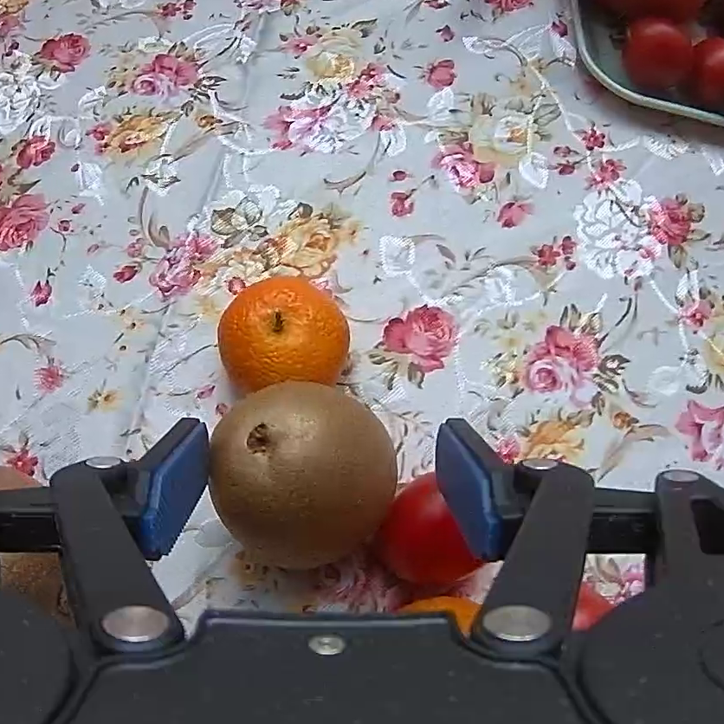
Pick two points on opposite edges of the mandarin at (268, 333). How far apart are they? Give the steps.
True size ≈ 4.0 cm
Opposite edges: (218, 339), (348, 326)
Apparent size = √((348 - 218)² + (339 - 326)²) = 131 px
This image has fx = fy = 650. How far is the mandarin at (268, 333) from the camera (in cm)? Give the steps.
Distance = focal length × true size / apparent size = 650 × 4.0 / 131 = 19.8 cm
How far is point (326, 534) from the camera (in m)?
0.153
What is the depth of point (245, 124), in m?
0.254
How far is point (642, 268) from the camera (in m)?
0.232
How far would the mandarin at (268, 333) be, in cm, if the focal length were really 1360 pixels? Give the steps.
Distance = focal length × true size / apparent size = 1360 × 4.0 / 131 = 41.5 cm
